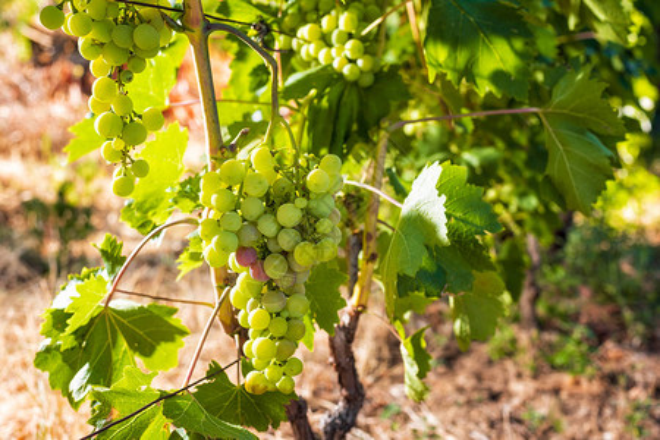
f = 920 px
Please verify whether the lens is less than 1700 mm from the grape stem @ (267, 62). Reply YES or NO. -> YES.
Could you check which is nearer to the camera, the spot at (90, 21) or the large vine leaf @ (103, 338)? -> spot at (90, 21)
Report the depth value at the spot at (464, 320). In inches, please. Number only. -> 41.1
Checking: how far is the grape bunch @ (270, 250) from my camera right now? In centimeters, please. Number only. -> 71.6
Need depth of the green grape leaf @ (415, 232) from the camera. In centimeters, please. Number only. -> 77.6
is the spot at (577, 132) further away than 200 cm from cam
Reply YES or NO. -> NO.
